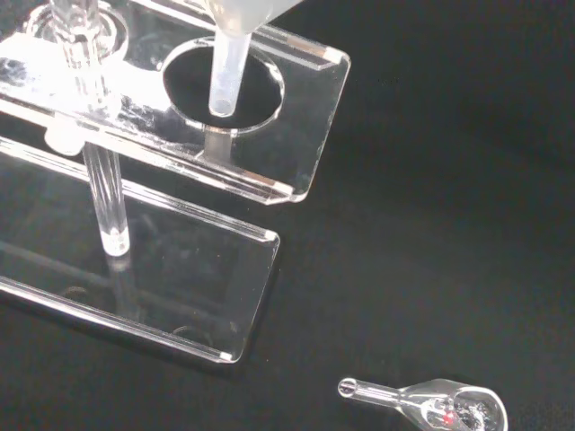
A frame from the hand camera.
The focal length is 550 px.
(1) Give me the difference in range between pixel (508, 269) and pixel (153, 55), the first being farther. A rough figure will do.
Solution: It's 204 millimeters farther away.
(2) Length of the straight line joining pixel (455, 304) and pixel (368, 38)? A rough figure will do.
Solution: approx 259 millimeters
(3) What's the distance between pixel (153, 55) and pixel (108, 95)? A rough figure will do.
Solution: About 26 millimeters apart.
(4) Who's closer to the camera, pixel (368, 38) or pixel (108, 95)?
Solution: pixel (108, 95)
